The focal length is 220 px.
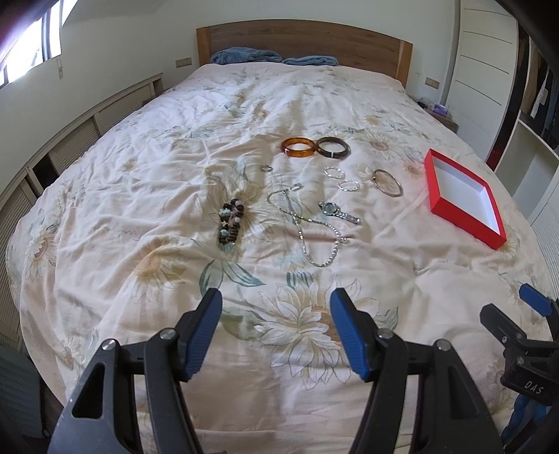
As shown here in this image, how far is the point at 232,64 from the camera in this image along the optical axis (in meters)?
1.118

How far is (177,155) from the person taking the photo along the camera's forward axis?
39.0 cm

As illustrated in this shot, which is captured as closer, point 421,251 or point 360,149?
point 421,251

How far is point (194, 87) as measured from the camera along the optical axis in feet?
3.111

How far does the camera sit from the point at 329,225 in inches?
11.76

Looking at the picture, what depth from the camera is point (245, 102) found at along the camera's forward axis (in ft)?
2.191

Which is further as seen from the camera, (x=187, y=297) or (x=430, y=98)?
(x=430, y=98)

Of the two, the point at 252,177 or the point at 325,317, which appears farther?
the point at 252,177

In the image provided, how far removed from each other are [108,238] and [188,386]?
0.265 meters

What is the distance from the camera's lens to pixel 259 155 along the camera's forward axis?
399 millimetres

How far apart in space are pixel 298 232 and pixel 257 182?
128mm

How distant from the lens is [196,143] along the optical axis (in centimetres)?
41.8

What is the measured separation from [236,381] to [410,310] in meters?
0.207

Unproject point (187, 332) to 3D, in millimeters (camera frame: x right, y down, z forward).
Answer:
(-35, 38, 74)

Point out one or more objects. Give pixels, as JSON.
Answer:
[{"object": "silver chain necklace", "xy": [314, 231]}]

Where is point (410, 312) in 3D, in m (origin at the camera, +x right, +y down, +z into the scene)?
(0.159, 0.091, 0.207)

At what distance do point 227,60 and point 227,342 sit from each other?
1.637m

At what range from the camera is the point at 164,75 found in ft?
4.869
